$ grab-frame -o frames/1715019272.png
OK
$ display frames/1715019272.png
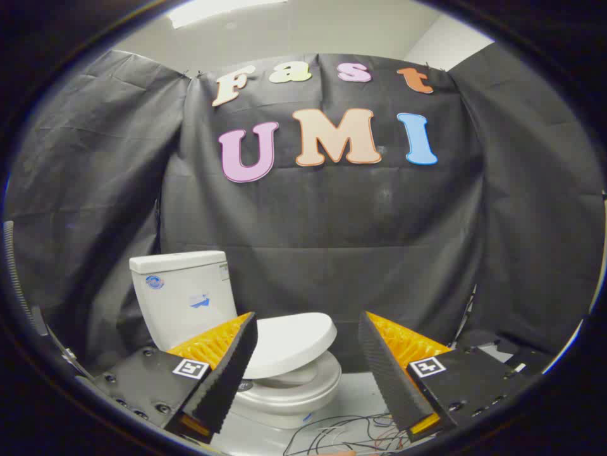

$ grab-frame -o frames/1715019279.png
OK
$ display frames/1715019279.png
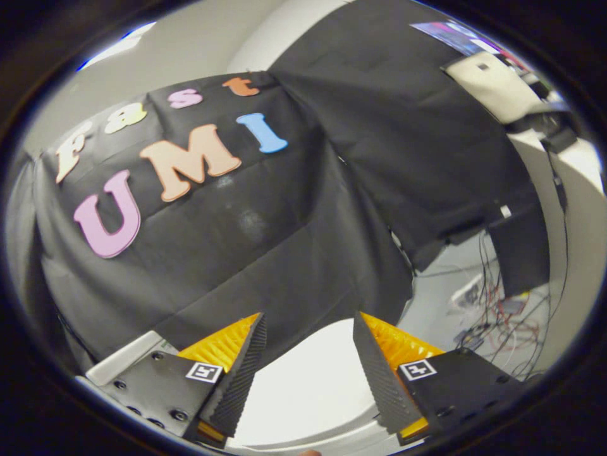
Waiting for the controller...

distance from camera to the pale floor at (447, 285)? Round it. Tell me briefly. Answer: Approximately 27 in.
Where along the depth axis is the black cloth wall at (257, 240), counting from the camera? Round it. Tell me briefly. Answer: Estimated at 29 in.
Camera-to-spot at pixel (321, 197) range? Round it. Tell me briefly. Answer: Estimated at 37 in.
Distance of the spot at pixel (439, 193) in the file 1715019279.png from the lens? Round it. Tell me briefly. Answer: Estimated at 32 in.
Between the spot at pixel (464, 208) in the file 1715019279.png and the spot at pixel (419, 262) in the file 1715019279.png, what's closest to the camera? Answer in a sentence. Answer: That's the spot at pixel (464, 208) in the file 1715019279.png.
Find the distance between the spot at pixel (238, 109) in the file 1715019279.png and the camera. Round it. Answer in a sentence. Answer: Its depth is about 33 in.
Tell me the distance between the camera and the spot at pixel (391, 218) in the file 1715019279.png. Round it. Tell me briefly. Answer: Looks like 39 in.
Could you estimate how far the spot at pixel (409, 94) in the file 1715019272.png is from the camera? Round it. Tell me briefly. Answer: Roughly 28 in.
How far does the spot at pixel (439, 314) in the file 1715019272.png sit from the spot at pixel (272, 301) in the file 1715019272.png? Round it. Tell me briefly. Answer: Around 30 in.
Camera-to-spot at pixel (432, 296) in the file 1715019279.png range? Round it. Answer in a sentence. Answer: The depth is 28 in.
